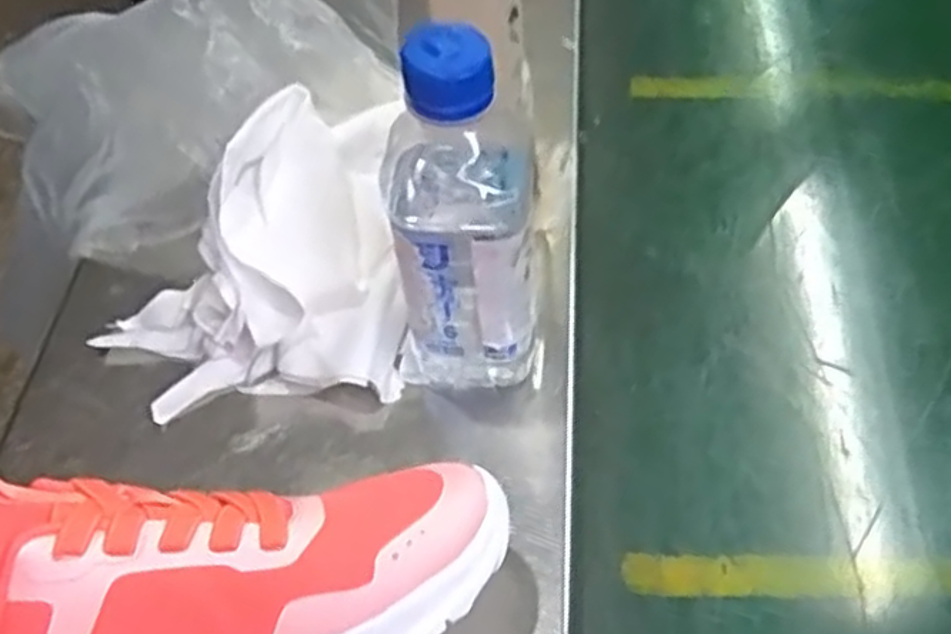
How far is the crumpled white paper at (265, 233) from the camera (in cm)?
44.1
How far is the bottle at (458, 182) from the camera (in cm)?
38.0
